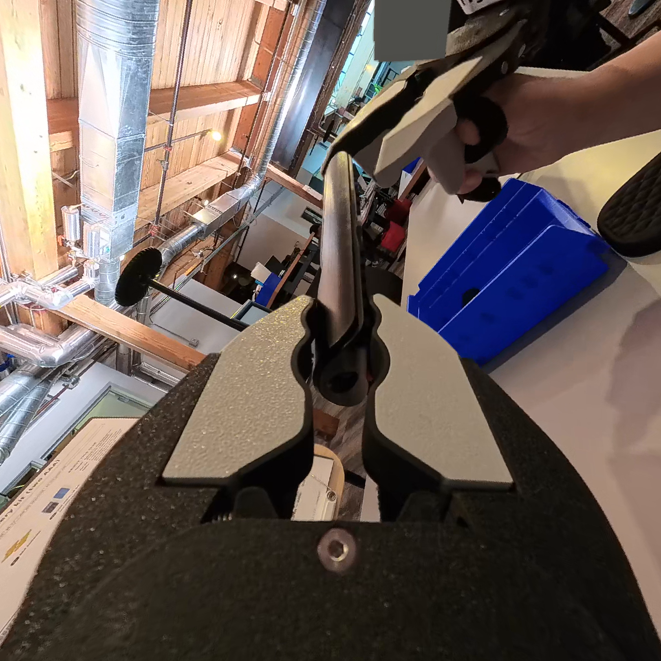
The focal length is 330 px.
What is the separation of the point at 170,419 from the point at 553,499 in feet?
0.261

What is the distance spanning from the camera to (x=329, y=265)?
0.461 feet

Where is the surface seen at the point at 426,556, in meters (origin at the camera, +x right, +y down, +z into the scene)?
(0.014, 0.033, 0.050)

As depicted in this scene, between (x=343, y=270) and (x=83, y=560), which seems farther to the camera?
(x=343, y=270)

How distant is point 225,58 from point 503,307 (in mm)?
5815

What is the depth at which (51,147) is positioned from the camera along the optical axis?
2426 millimetres

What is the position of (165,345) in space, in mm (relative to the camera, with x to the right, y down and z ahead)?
(-1497, 129, 3058)

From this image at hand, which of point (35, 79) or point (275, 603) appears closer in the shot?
point (275, 603)

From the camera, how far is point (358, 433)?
9.150 ft

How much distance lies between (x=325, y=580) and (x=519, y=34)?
0.873 ft

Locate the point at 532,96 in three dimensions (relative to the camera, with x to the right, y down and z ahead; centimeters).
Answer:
(13.9, -16.1, 21.5)

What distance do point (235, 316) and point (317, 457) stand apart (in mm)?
678

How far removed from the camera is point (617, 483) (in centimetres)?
27.0

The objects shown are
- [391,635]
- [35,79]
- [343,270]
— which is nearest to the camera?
[391,635]

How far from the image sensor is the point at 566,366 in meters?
0.371

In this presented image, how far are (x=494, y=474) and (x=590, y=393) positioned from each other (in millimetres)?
355

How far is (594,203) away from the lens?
1.508 ft

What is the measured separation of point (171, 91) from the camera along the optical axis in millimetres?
3799

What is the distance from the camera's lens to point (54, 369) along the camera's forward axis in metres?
3.259

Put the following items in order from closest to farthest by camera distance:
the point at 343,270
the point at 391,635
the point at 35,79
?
the point at 391,635 → the point at 343,270 → the point at 35,79

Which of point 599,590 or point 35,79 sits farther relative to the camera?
point 35,79

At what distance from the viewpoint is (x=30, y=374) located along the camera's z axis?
299.3 centimetres

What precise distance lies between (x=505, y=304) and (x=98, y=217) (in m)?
3.247
